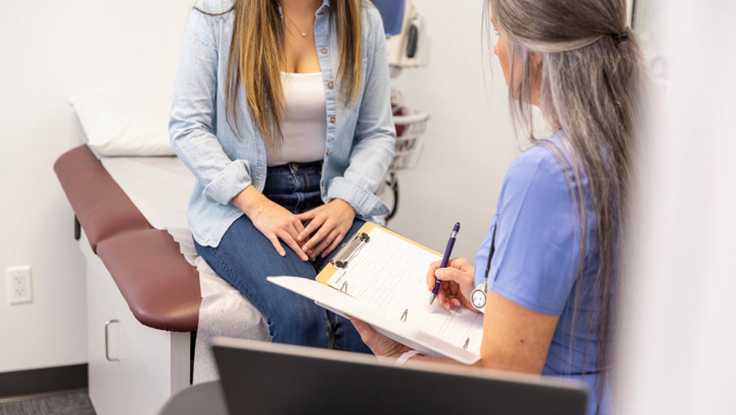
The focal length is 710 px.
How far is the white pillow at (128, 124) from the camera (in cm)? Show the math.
Endpoints: (71, 105), (168, 105)
True size: about 25.7 cm
Size in the image = 168 - 71 = 97 px
Distance from the camera = focal length * true size / size in the image = 710 * 25.7 / 97 = 188.1 cm
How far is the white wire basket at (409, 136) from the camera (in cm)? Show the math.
Endpoints: (410, 109), (395, 172)
True size: about 19.0 cm
Size in the image = sqrt((410 - 395)^2 + (172 - 109)^2) = 65 px
Distance from the camera = focal length * true size / size in the image = 710 * 19.0 / 65 = 207.5 cm
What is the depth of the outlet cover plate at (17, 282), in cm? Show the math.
Endpoints: (19, 265), (19, 304)
True size: about 11.0 cm
Size in the image = 304 - 265 = 39 px
Distance from the camera = focal length * true size / size in the image = 710 * 11.0 / 39 = 200.3 cm
